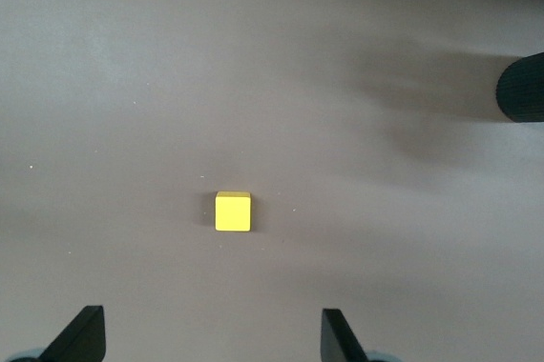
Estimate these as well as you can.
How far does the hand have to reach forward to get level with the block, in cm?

36.1 cm

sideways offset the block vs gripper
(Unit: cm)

right 0.3 cm

